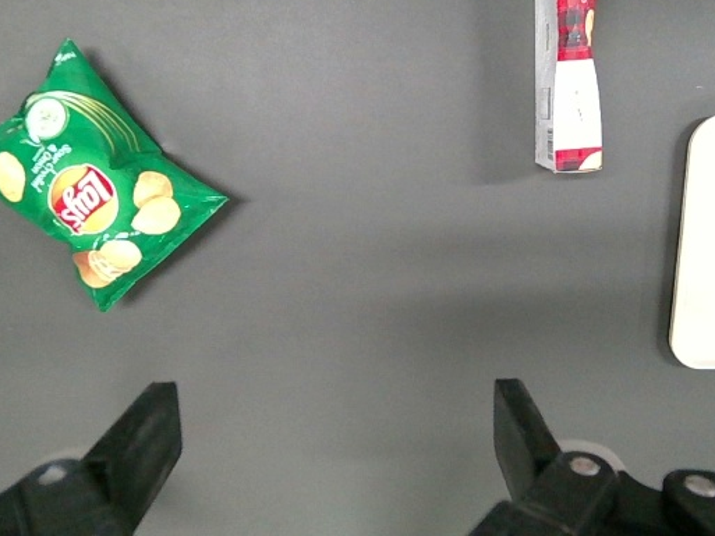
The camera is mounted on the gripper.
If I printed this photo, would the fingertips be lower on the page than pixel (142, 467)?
No.
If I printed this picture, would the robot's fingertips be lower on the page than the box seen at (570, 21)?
Yes.
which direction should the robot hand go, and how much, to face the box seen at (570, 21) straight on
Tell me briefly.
17.2 cm to the right and 15.5 cm up should do it.
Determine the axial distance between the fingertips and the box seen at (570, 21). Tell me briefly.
Approximately 29.4 cm.
